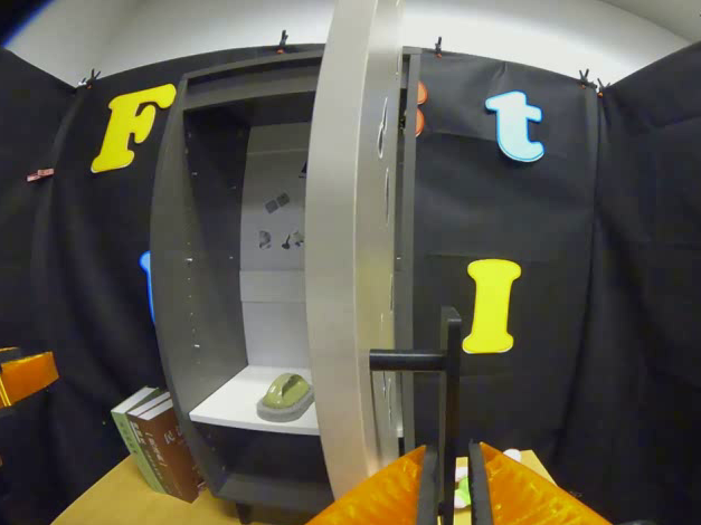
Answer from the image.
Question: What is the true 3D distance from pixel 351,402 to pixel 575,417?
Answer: 111.3 centimetres

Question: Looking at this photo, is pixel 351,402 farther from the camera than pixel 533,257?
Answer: no

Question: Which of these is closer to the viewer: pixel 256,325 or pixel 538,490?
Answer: pixel 538,490

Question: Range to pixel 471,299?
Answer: 88.3 centimetres

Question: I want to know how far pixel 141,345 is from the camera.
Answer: 79.2 centimetres

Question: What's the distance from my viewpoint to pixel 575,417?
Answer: 85.4 centimetres

